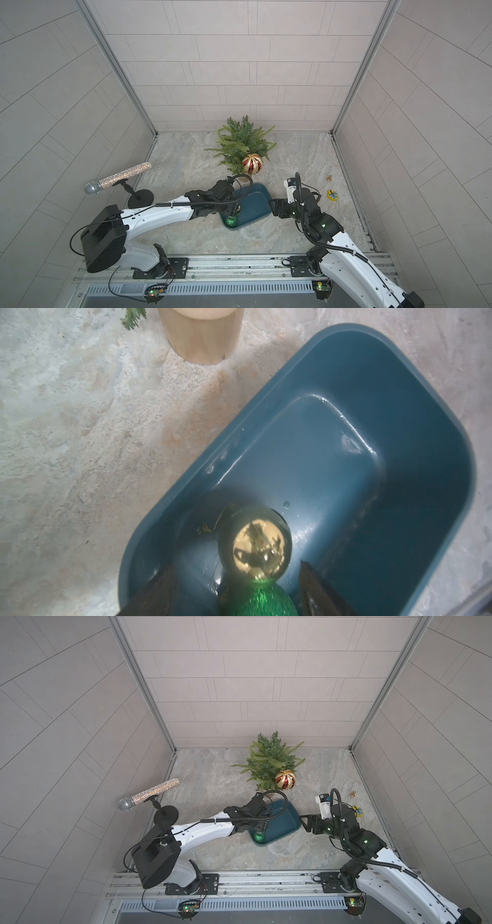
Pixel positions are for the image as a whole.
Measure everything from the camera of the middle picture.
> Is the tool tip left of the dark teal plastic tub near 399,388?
Yes
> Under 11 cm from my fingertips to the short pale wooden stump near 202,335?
No
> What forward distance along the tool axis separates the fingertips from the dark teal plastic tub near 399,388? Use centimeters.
9.5 cm
